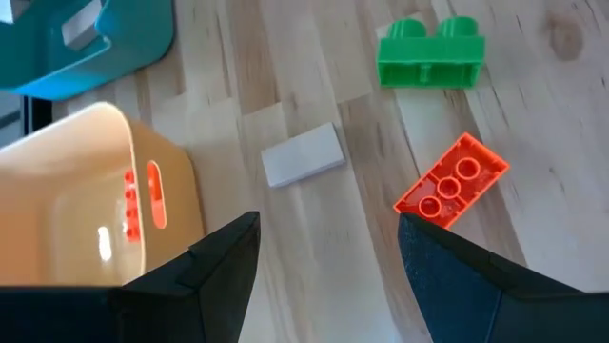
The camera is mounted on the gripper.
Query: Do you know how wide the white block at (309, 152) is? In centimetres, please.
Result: roughly 3.1 cm
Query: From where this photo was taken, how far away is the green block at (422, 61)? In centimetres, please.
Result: roughly 19.4 cm
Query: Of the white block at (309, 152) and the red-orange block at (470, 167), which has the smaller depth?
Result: the red-orange block
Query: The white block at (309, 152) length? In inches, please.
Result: roughly 2.3 in
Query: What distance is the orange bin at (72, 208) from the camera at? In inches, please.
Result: roughly 12.2 in
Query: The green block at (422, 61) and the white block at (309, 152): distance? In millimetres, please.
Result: roughly 95 mm
